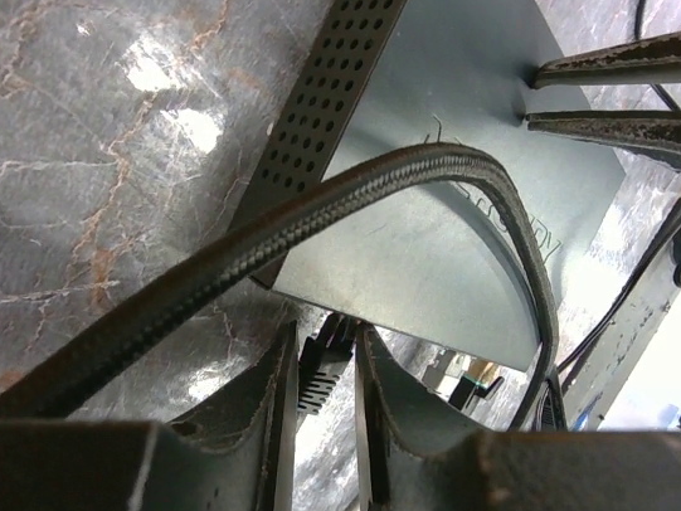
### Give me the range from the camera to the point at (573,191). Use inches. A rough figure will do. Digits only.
8

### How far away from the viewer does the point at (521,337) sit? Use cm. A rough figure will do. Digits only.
21

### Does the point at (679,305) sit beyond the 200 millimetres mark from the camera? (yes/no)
Yes.

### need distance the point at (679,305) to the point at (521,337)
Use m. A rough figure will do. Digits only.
0.37

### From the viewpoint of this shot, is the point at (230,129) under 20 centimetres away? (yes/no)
Yes.

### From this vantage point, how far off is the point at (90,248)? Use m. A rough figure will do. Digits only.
0.11

